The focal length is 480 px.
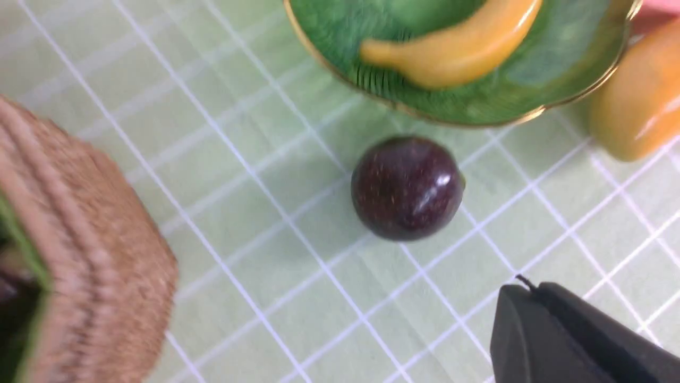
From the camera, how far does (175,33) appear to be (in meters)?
0.322

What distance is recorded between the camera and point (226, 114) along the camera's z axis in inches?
12.31

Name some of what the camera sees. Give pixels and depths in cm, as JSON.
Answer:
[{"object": "round purple fruit", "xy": [406, 185], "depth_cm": 25.5}]

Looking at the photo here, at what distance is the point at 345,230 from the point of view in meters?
0.306

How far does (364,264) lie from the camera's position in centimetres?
30.4

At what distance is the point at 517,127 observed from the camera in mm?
339

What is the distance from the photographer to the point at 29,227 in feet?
0.501

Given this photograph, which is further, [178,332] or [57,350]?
[178,332]

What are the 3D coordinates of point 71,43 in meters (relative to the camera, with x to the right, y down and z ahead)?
(-0.176, -0.099, 0.311)

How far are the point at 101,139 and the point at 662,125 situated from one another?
344 millimetres

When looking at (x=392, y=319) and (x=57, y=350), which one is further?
(x=392, y=319)

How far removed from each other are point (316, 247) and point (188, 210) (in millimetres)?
82

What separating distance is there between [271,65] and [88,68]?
116 mm

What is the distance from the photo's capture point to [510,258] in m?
0.320

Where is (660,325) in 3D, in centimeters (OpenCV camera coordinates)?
(21.4, 8.7, 32.6)

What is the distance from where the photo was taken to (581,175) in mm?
339

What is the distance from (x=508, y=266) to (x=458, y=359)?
69 mm
